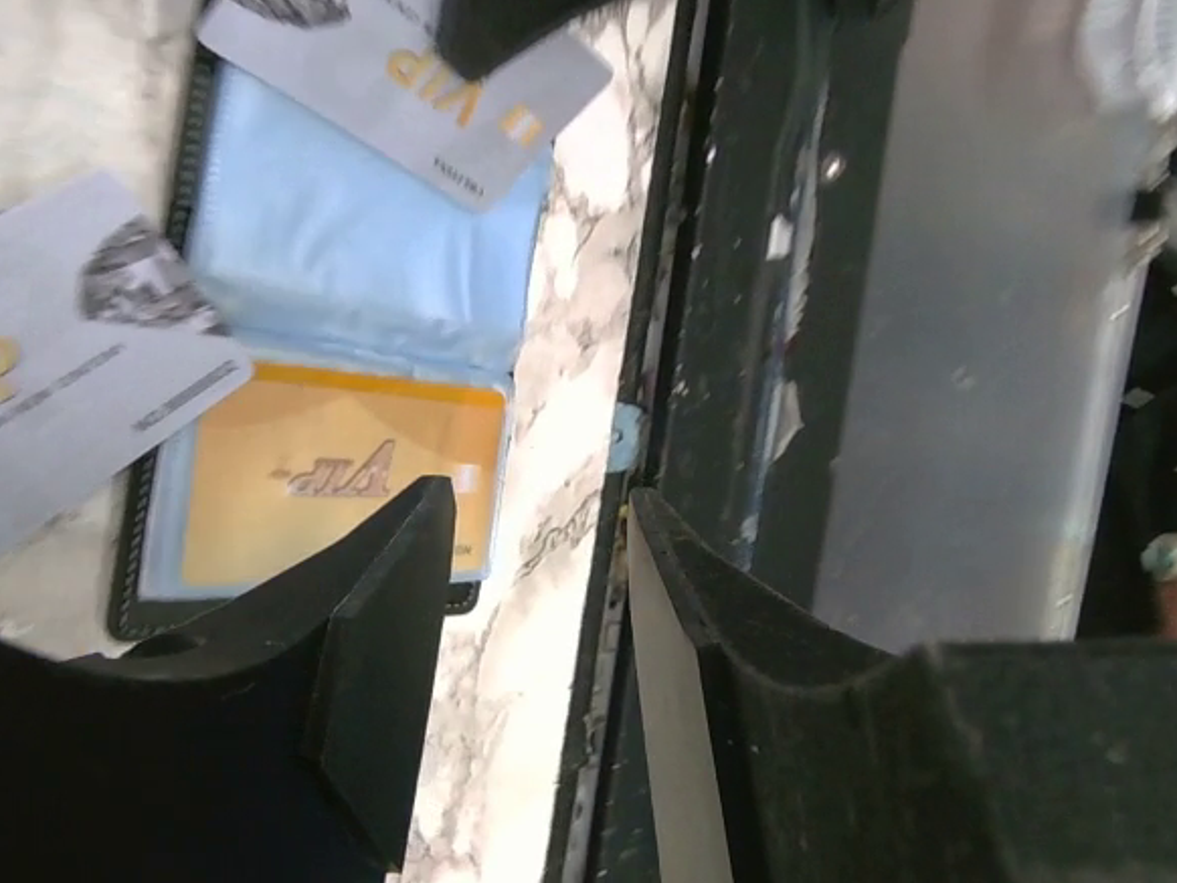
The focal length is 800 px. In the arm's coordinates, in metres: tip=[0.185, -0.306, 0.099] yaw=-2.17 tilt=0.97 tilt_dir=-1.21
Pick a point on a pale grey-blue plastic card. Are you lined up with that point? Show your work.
Pale grey-blue plastic card: at (381, 77)
Going straight down, the gripper lands at: (357, 453)
Gap right in the image ≈ 0.004 m
Gap up in the image ≈ 0.092 m
Image right, in the arm's axes = (cos(yaw), sin(yaw)) = (cos(-2.17), sin(-2.17)) = (-0.564, -0.826)
Image up, in the arm's axes = (-sin(yaw), cos(yaw)) = (0.826, -0.564)
Move = gap right × image right + gap up × image up = 0.004 × (-0.564, -0.826) + 0.092 × (0.826, -0.564) = (0.074, -0.055) m
Target = tip + move = (0.185, -0.306) + (0.074, -0.055) = (0.259, -0.361) m
Length of the move = √(0.074² + (-0.055)²) = 0.092 m
Lined up (within 0.02 m)? 0.092 ≥ 0.02, so no
